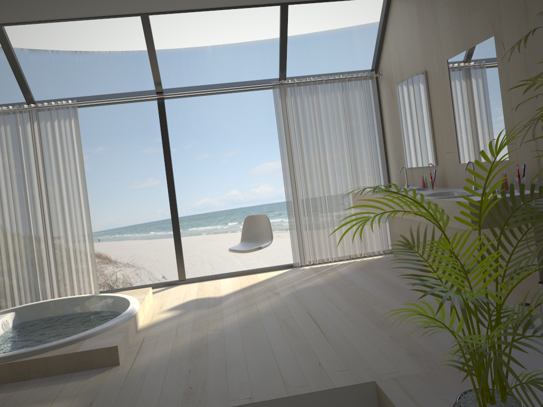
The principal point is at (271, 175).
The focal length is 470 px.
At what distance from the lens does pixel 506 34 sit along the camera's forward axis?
3104 mm

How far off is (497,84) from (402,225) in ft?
6.60

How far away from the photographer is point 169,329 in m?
3.57

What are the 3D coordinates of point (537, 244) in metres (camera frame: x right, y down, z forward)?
(0.89, 0.23, 1.58)

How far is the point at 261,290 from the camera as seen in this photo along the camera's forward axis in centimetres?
443

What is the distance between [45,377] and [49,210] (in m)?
2.35

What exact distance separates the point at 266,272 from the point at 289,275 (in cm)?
41

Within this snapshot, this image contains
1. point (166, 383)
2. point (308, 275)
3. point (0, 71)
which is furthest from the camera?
point (0, 71)

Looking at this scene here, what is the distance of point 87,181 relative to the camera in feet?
46.8

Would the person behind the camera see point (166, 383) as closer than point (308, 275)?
Yes

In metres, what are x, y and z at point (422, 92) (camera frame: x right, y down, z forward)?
(1.39, -0.77, 4.34)

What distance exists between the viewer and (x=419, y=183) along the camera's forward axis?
4678 mm

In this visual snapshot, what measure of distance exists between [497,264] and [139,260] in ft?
47.1

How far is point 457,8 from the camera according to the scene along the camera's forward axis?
11.9 ft

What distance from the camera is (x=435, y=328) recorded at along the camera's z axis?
169 cm

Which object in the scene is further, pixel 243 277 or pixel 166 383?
pixel 243 277

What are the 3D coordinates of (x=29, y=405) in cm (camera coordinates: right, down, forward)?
(-130, 124, 253)

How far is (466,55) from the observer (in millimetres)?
3598

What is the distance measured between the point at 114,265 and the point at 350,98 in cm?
1142

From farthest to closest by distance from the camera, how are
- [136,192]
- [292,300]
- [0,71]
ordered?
[136,192], [0,71], [292,300]

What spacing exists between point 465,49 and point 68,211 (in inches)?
161

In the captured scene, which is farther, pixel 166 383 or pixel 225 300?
pixel 225 300

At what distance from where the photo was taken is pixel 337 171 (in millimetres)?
5276
